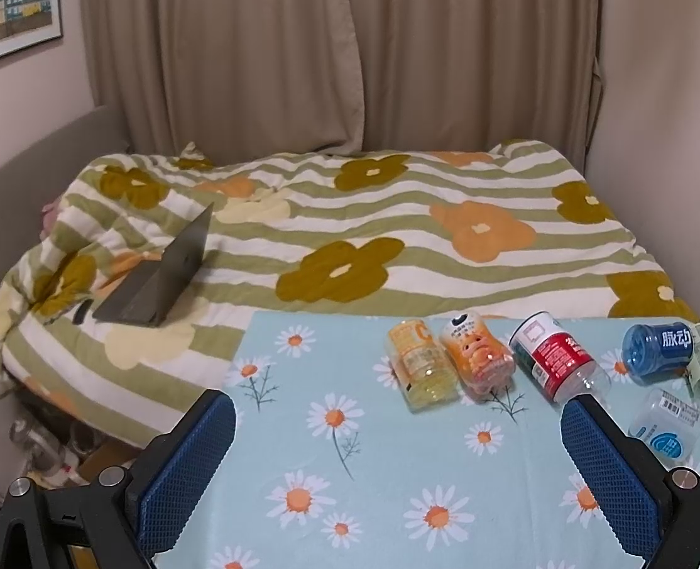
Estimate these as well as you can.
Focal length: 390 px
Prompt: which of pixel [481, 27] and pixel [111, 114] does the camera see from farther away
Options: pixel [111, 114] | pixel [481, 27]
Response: pixel [111, 114]

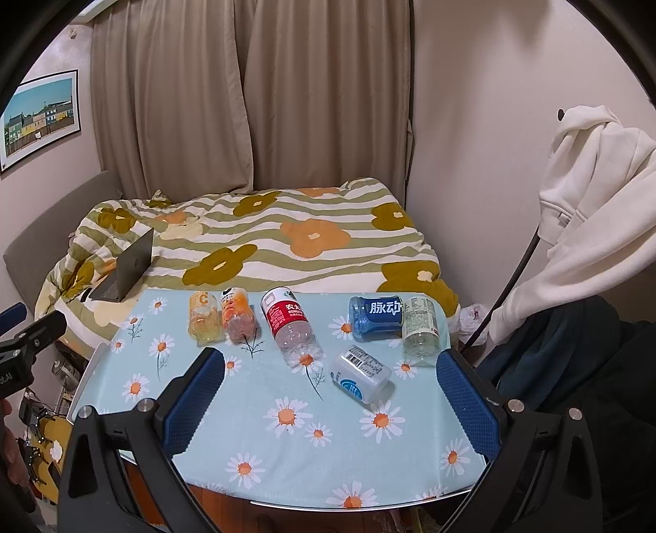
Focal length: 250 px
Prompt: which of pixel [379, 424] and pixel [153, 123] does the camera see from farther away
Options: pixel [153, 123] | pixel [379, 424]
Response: pixel [153, 123]

